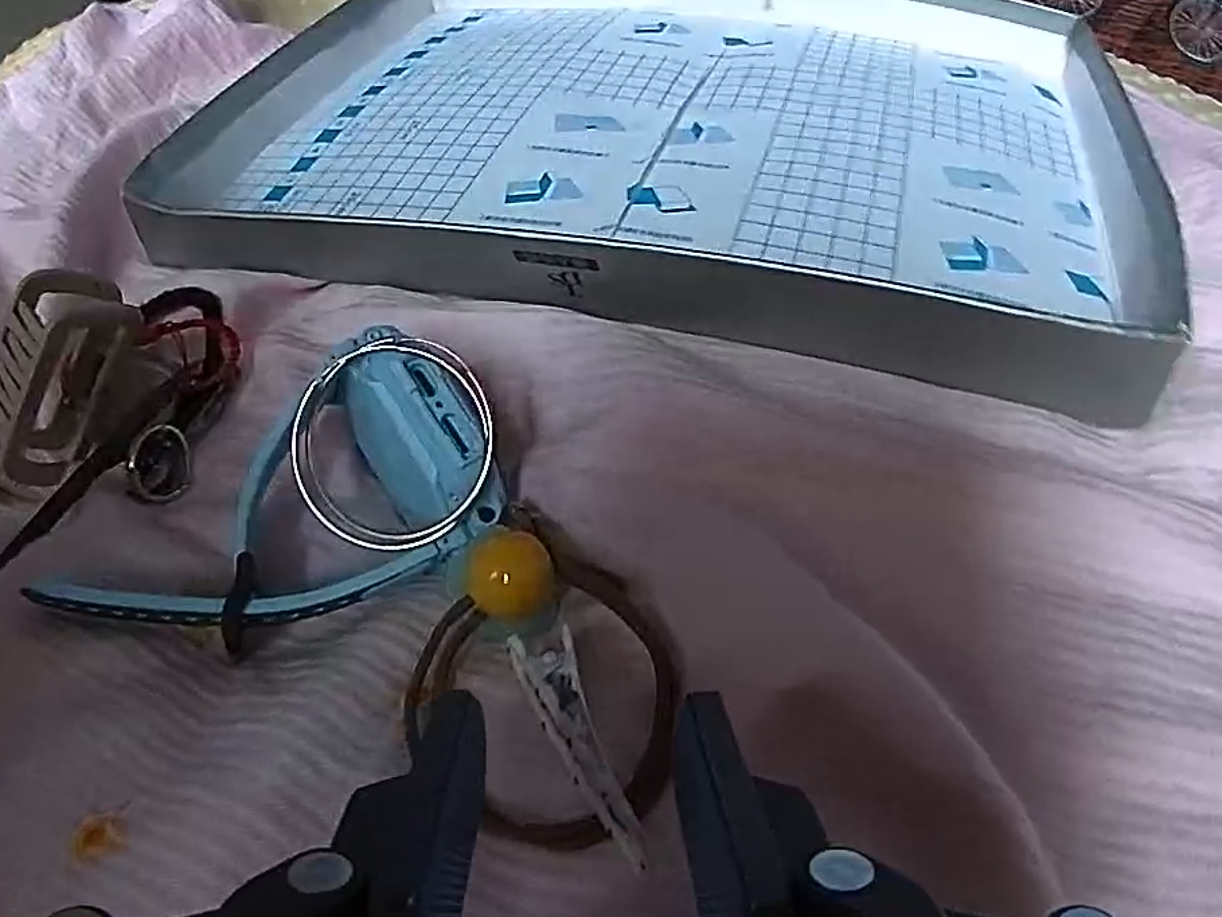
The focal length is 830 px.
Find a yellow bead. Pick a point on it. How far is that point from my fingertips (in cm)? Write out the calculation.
Where the fingertips would meet: pixel (584, 734), depth ≈ 12.9 cm
Yellow bead: pixel (511, 568), depth ≈ 16.4 cm
Forward = object depth − fingertip depth = 16.4 − 12.9 = 3.5 cm
Right of the fingertips ≈ -1.4 cm
Down from the fingertips ≈ -2.4 cm
Distance = √(forward² + right² + down²) = √(3.5² + (-1.4)² + (-2.4)²) = 4.5 cm
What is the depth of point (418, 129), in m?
0.309
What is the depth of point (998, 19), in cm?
30.0
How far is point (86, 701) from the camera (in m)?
0.145
